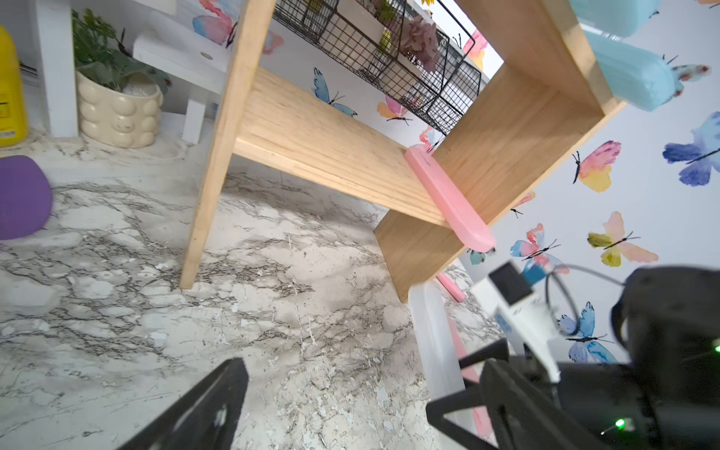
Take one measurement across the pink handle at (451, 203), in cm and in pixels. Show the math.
True span ~ 20.5 cm
Opposite edges: (408, 148), (487, 250)
Apparent span = sqrt((487 - 408)**2 + (250 - 148)**2) = 129 px
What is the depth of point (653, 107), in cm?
25.6
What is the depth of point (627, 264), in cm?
56.7
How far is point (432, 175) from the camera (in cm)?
40.8
